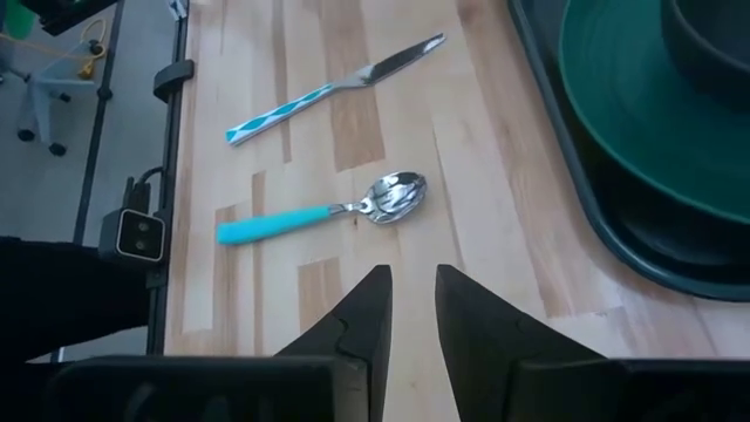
Q: If you ran np.fliplr on the photo, which side would the tray near (686, 247) appear on, left or right?
A: Left.
Q: Pushing the round green plate near (668, 133) from its left side in the image, would it travel toward the middle or the edge of the photo?
A: The edge.
Q: Suppose the tray near (686, 247) and a cup placed at the exact middle of the image trade positions. Which way does the cup travel, right or left?
A: Right.
